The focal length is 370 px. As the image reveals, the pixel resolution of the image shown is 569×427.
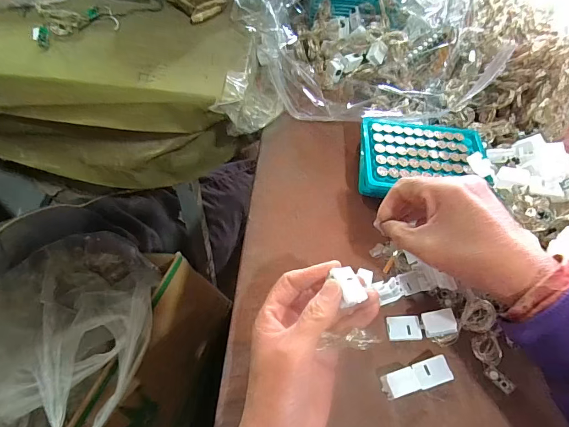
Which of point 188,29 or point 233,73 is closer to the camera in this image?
point 233,73

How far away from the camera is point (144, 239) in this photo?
77.7 cm

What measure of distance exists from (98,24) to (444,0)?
489 mm

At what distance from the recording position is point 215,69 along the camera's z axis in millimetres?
429

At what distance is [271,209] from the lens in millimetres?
376

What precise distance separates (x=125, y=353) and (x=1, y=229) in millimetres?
401

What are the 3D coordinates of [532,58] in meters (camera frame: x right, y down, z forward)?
(0.276, -0.173, 0.411)

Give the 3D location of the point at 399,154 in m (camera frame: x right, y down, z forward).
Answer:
(0.120, -0.062, 0.385)

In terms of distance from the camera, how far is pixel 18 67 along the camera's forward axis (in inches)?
16.15

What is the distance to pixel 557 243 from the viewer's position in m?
0.308

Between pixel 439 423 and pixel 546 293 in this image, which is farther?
pixel 439 423

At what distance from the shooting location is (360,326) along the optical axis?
0.910 feet

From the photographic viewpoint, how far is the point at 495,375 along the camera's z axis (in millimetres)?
290

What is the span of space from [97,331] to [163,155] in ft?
0.857

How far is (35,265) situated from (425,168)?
61.5 centimetres

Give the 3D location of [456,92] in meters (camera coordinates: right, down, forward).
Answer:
(0.207, -0.146, 0.446)

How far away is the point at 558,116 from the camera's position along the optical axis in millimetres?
388

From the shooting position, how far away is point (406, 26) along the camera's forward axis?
547 mm

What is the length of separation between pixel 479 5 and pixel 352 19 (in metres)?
0.157

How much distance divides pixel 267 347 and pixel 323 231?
147mm

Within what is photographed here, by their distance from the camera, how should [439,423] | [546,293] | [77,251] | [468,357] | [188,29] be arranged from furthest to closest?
[77,251] → [188,29] → [468,357] → [439,423] → [546,293]

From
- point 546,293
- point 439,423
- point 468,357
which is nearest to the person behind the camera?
point 546,293

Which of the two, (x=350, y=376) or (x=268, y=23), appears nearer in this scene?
(x=350, y=376)
